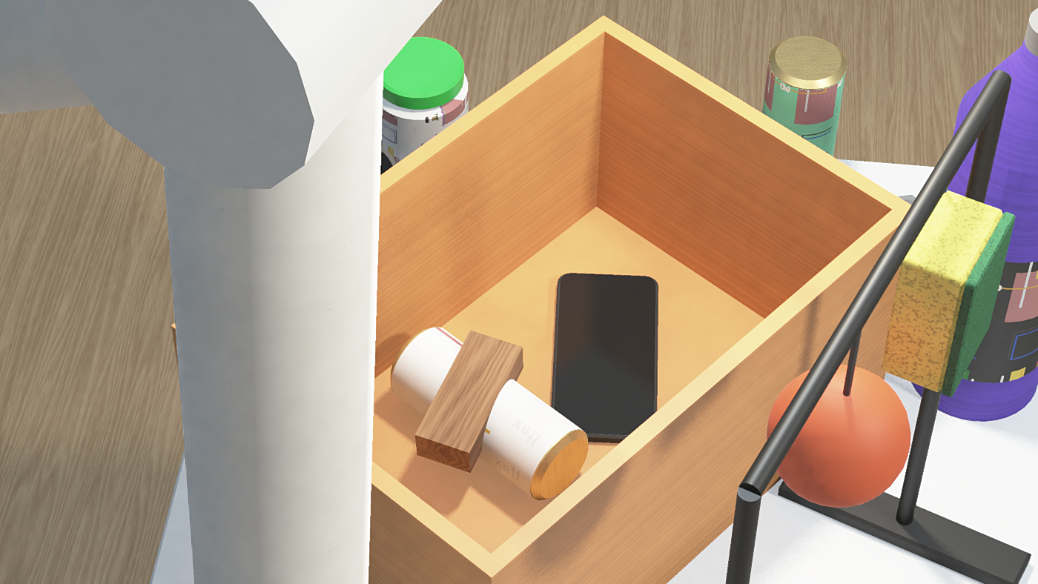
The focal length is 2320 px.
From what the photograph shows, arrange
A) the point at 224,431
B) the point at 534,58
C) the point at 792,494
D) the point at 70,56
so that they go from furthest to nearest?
the point at 534,58
the point at 792,494
the point at 224,431
the point at 70,56

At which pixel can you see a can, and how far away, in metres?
(512, 425), 1.461 metres

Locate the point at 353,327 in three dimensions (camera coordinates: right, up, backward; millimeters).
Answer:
(-61, -13, -854)

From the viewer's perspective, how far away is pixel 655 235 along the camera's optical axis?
5.341ft

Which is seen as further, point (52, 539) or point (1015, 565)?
point (52, 539)

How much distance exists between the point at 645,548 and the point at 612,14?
1575mm

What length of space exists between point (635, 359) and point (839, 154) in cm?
121.9

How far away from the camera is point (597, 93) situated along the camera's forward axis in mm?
1575

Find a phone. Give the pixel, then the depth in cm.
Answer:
[606,353], 155.7 cm

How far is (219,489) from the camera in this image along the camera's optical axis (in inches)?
36.02

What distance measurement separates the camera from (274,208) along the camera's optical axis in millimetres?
782

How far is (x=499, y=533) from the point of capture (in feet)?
4.814

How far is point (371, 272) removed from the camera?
84.6 cm

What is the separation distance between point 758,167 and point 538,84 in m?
0.153

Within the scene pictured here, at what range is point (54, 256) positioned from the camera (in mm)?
2599

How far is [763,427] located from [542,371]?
0.618 feet

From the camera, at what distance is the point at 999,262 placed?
1.156m

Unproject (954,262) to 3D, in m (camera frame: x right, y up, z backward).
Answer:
(0.212, 0.014, -1.127)

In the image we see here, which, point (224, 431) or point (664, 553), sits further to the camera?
point (664, 553)
